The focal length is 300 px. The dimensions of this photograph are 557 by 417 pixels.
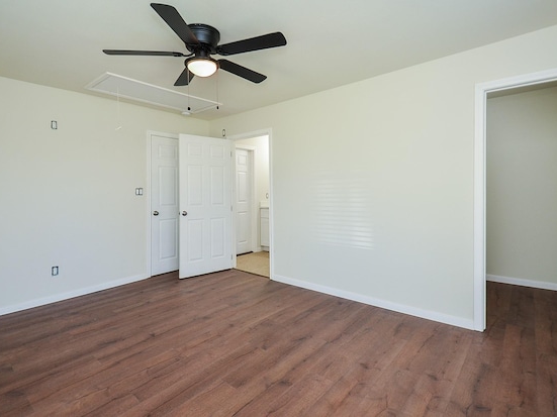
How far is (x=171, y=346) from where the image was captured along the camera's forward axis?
2.45m

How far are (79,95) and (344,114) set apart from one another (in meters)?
3.27

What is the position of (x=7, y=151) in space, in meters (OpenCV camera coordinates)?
(-2.94, -0.61, 3.04)

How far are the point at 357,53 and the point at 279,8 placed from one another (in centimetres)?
101

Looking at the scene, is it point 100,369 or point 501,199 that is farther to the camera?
point 501,199

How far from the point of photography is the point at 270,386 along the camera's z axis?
6.49ft

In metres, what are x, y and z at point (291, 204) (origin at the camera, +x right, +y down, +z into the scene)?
(0.17, -0.06, 4.14)

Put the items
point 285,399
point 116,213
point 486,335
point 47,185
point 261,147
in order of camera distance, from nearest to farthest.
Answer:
point 285,399 → point 486,335 → point 47,185 → point 116,213 → point 261,147

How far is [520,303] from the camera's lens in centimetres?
349

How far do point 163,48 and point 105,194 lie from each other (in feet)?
7.37

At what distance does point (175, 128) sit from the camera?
4641 mm

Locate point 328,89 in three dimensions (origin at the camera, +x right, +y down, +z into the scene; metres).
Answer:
(0.59, -1.45, 3.67)

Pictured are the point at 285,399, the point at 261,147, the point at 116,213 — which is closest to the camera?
the point at 285,399

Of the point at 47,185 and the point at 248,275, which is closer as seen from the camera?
the point at 47,185

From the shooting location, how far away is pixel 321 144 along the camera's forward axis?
3785 mm

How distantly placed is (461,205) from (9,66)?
4525 mm

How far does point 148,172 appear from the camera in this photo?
4313 millimetres

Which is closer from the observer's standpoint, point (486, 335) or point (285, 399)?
point (285, 399)

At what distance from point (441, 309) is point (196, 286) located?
9.53ft

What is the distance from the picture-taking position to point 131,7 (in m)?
1.94

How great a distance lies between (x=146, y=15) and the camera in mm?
2023

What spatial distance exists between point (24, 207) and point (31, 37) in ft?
6.09

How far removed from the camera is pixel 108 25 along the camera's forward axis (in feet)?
7.03
